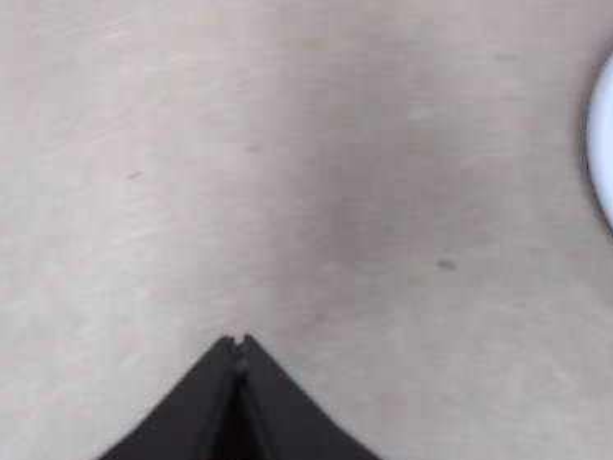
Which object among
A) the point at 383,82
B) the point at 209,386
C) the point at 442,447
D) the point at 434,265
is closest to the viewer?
the point at 209,386

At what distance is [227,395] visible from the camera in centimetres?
10.7

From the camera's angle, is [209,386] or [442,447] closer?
[209,386]

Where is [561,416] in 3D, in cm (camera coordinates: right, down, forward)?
(11.4, 8.4, 35.4)

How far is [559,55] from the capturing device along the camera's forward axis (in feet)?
1.356

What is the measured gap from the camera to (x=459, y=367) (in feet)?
1.202

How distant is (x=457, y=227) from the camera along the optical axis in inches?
15.31

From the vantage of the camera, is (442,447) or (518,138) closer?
(442,447)

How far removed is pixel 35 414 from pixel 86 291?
69mm

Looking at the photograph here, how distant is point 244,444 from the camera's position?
11.1 centimetres

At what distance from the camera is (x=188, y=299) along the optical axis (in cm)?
39.4

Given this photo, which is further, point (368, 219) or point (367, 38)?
point (367, 38)

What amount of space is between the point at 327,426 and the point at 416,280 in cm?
29.0

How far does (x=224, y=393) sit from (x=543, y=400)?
28.3 centimetres

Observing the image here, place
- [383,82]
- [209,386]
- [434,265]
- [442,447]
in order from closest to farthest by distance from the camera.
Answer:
1. [209,386]
2. [442,447]
3. [434,265]
4. [383,82]

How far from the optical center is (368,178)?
1.325 feet

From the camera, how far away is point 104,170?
42.7 centimetres

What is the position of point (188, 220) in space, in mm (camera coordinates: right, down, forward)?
(-65, -5, 409)

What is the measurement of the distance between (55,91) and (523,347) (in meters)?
0.305

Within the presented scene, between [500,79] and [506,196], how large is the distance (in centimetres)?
6.8

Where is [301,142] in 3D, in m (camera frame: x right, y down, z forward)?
(-0.003, -0.049, 0.416)

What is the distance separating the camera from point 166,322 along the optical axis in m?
0.392

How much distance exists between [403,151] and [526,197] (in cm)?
6.6
